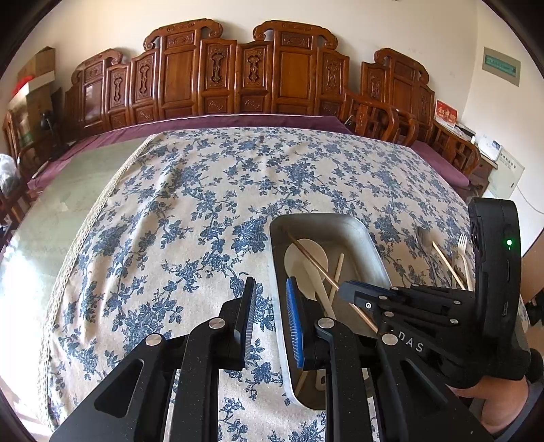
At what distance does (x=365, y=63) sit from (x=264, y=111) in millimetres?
785

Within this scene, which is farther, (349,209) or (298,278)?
(349,209)

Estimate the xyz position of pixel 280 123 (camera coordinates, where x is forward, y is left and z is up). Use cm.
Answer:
(97.6, -4.4, 55.7)

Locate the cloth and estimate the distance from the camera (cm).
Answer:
[190, 211], 31.9 cm

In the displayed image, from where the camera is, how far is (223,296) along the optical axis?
225 mm

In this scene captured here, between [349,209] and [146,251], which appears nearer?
[146,251]

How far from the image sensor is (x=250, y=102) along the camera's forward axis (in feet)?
3.524

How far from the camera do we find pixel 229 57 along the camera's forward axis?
896 mm

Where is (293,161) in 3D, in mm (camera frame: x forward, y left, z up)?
(455, -50, 158)

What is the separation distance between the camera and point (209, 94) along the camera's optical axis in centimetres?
101.0

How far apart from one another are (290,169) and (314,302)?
37.0 centimetres

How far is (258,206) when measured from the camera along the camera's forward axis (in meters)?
0.339

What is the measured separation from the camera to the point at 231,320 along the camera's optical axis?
87 mm

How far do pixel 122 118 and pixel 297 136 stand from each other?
1.247 metres

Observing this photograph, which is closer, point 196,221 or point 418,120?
point 196,221

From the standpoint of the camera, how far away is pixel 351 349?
6.4cm

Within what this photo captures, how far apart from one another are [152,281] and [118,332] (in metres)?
0.082

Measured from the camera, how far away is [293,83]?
1.024 meters
